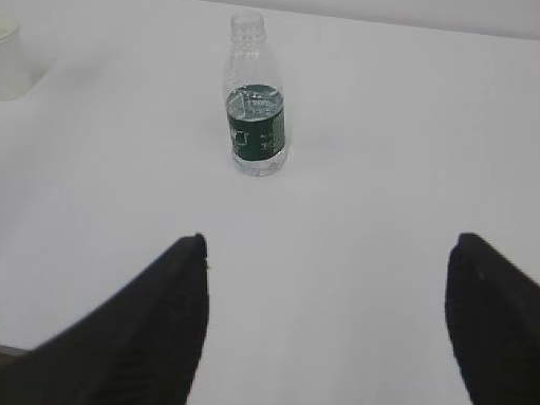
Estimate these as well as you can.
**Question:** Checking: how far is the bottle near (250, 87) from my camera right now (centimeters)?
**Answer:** 49.2 cm

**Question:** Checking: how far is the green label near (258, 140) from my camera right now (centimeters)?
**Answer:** 52.0 cm

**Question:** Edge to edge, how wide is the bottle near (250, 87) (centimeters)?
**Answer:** 5.7 cm

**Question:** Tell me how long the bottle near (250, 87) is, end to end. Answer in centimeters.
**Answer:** 17.0 cm

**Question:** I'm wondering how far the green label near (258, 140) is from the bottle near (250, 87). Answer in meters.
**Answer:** 0.058 m

